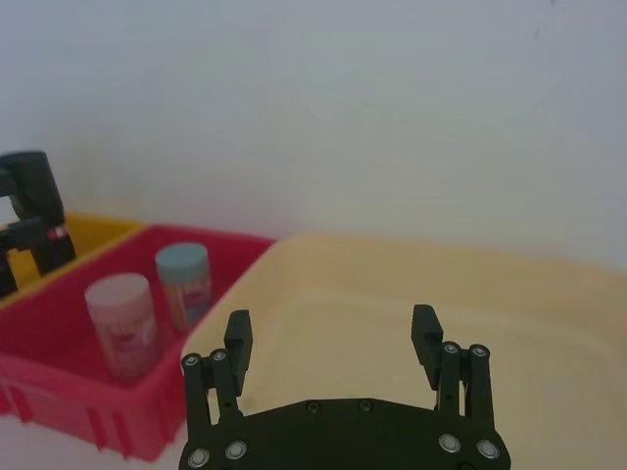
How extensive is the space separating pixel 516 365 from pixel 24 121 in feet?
2.114

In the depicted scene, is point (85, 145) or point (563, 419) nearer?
point (563, 419)

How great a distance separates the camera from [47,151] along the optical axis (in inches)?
20.30

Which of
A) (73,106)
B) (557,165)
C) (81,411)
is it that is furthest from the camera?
(73,106)

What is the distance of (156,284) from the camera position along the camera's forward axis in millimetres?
467

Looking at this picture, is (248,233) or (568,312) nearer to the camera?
(568,312)

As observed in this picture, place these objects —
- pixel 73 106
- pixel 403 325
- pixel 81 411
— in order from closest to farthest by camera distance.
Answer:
pixel 81 411 < pixel 403 325 < pixel 73 106

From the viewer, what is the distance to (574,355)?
1.120 feet

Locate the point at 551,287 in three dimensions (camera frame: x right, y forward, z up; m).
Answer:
(0.225, 0.365, -0.050)

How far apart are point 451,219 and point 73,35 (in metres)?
0.459

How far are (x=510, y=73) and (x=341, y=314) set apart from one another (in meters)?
0.279

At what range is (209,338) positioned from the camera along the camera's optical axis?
29.0 centimetres

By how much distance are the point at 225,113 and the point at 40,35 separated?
0.241 meters

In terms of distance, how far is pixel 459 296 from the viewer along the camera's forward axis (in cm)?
39.7

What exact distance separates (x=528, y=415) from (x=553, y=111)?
0.810 feet

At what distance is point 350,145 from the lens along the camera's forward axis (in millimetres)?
389

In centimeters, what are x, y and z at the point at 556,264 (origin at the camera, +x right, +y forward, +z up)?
(22.5, 35.6, -2.8)

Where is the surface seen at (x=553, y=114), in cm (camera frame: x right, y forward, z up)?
(20.0, 32.0, 10.2)

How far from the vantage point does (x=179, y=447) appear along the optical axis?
279 millimetres

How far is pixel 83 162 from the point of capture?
19.85 inches

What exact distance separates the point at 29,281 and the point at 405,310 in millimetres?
466

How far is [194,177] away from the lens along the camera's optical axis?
1.526 ft
